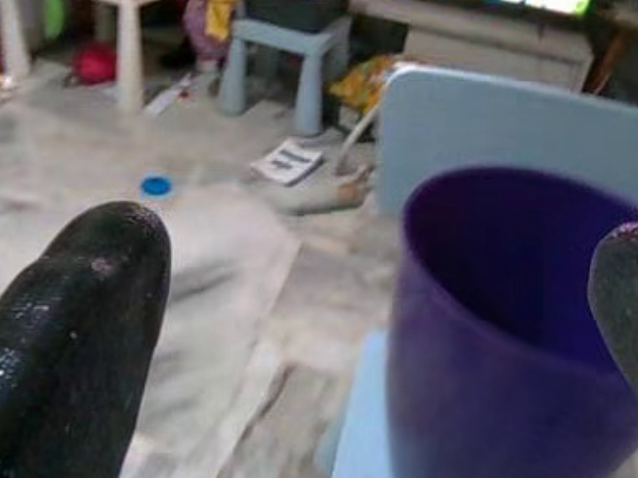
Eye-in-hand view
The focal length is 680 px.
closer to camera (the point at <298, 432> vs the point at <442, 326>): the point at <442, 326>
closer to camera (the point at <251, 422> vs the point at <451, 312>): the point at <451, 312>
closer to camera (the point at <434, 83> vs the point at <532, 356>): the point at <532, 356>
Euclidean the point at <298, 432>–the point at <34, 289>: 112 cm
